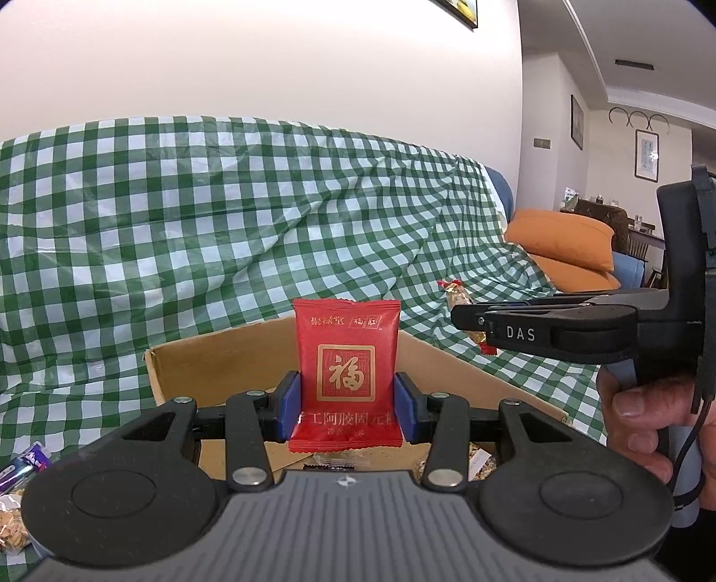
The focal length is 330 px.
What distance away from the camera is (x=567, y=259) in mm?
1102

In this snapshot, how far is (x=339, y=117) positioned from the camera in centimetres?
84.7

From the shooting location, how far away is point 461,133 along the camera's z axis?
128.2 centimetres

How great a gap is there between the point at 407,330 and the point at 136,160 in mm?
648

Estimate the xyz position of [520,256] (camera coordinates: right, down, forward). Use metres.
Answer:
(0.642, -0.163, 1.132)

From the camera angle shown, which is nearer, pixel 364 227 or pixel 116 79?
pixel 116 79

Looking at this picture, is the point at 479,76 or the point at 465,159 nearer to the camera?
the point at 465,159

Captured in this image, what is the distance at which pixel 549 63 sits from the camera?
212.4 cm

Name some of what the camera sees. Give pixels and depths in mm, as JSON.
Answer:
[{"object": "red packet", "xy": [346, 378], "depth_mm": 150}, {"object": "cardboard box", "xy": [215, 365], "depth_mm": 377}]

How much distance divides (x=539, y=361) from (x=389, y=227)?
495mm

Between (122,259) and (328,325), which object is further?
(122,259)

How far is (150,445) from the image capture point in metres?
0.063

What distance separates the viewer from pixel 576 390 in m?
0.504

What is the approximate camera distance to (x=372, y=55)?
2.814 feet

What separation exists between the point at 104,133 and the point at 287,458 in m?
0.615

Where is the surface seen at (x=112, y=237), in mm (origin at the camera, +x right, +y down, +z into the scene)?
(-405, -106, 458)

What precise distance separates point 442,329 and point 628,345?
2.100 feet

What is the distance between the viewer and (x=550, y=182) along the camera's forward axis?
255.8 centimetres
